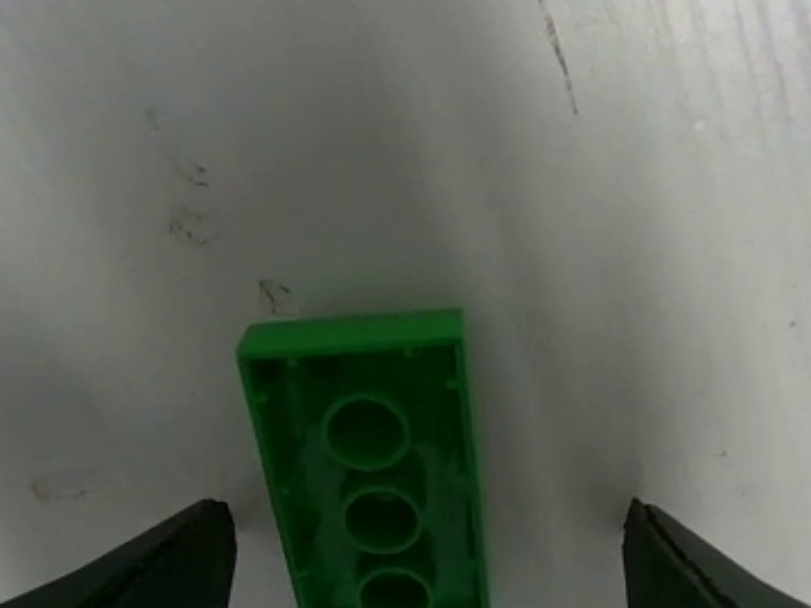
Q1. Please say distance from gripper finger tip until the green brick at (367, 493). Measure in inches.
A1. 0.5 in.

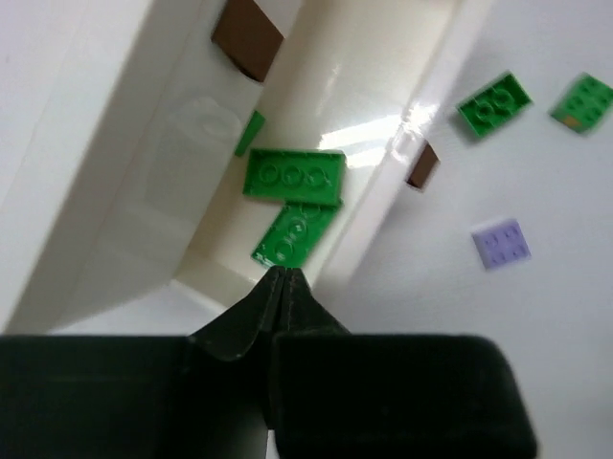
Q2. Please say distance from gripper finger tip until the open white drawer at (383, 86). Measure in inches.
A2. 6.3 in.

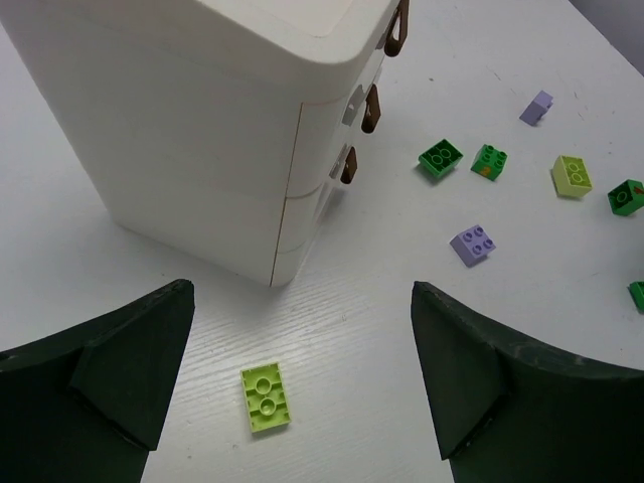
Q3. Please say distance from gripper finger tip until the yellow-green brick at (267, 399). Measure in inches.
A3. 7.9 in.

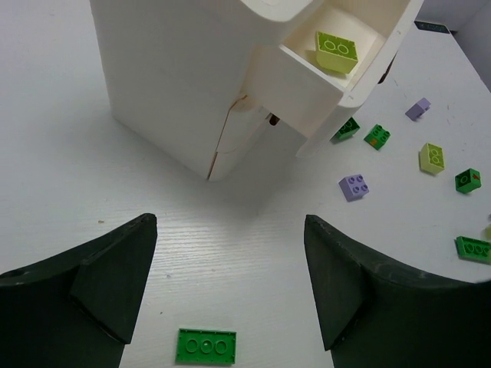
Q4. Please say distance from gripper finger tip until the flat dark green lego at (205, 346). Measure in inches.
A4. 9.4 in.

